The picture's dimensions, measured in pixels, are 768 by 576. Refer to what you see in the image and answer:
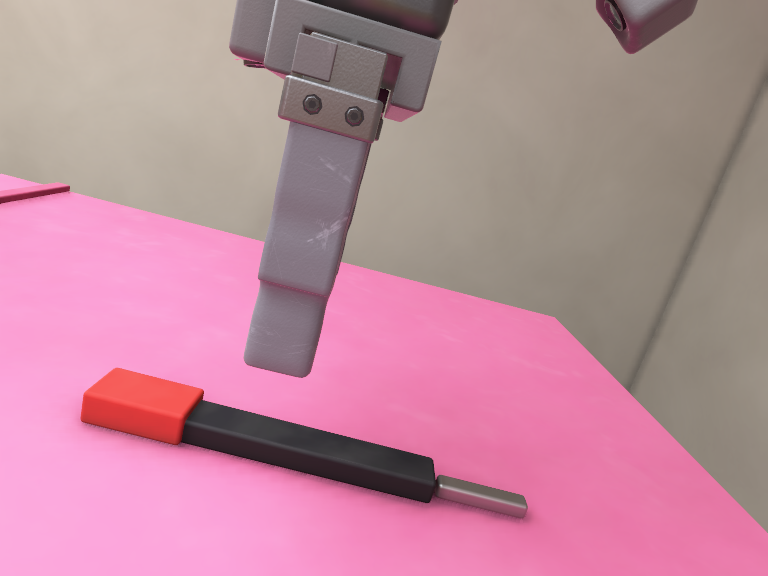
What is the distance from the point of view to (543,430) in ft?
1.15

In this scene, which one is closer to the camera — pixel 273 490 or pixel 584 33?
pixel 273 490

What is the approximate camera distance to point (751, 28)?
156.9cm

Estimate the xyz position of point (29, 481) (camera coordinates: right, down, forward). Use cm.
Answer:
(-13.1, 7.2, 19.5)

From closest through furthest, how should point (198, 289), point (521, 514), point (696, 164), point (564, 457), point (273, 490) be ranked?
point (273, 490) → point (521, 514) → point (564, 457) → point (198, 289) → point (696, 164)

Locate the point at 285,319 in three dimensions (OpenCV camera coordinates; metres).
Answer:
(-0.029, 0.009, 0.155)

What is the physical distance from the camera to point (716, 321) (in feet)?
5.10

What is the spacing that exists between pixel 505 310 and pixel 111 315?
1.416 feet

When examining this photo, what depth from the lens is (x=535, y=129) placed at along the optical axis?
1.64m

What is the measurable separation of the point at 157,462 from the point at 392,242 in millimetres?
1531

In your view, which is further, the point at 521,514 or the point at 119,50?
the point at 119,50

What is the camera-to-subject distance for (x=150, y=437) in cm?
23.5

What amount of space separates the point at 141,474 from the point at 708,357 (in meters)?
1.71

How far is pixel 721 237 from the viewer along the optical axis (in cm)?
162.5

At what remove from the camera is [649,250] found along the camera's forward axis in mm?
1752

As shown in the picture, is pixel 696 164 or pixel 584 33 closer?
pixel 584 33

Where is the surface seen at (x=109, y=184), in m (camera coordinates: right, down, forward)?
(-0.869, -0.328, 1.668)

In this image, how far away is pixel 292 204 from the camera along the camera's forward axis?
143 millimetres

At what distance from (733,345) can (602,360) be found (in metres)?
0.45

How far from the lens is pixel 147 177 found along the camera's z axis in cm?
166.4

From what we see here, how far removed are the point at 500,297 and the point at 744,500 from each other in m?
0.85

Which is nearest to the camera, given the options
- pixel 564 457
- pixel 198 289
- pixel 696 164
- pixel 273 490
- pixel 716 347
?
pixel 273 490

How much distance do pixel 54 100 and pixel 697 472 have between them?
6.126 ft
